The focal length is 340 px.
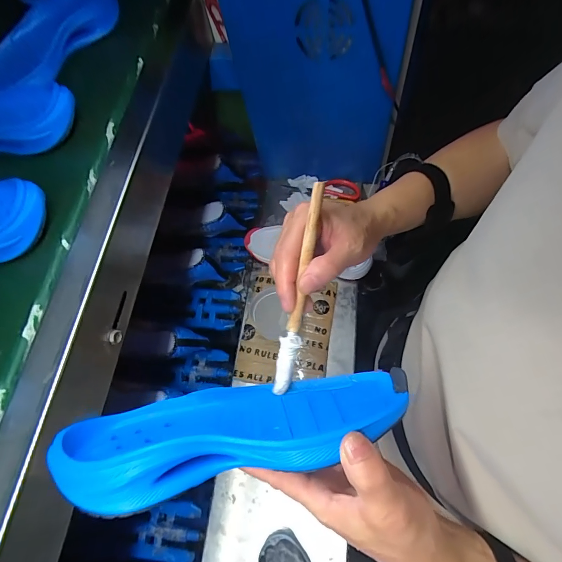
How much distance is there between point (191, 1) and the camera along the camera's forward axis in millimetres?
597

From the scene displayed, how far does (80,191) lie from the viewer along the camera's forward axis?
401 mm

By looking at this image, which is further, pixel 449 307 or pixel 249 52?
pixel 249 52

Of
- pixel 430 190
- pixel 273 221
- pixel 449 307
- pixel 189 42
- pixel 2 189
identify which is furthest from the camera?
pixel 273 221

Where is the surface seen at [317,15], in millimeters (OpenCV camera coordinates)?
(57, -405, 531)

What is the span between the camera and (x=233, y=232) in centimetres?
86.8

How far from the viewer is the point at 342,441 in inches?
8.21

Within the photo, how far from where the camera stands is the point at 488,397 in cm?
22.8

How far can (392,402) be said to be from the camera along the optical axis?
0.786 feet

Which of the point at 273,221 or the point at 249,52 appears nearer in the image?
the point at 249,52

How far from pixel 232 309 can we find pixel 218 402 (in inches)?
19.91

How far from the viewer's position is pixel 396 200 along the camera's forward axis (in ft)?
1.09

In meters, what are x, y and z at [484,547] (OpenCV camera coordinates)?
(0.158, 0.207, 0.250)

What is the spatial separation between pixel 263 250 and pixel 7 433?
21.61 inches

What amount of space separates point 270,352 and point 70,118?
1.577ft

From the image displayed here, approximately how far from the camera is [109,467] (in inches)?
8.57

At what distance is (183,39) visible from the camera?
636 millimetres

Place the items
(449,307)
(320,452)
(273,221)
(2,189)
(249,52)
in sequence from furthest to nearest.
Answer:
1. (273,221)
2. (249,52)
3. (2,189)
4. (449,307)
5. (320,452)

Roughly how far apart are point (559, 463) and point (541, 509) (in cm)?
4.6

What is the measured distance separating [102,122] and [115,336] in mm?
277

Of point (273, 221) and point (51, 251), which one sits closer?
point (51, 251)

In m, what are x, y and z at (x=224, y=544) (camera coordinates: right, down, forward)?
(-0.095, 0.446, 0.571)

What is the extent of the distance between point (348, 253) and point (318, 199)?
51 millimetres
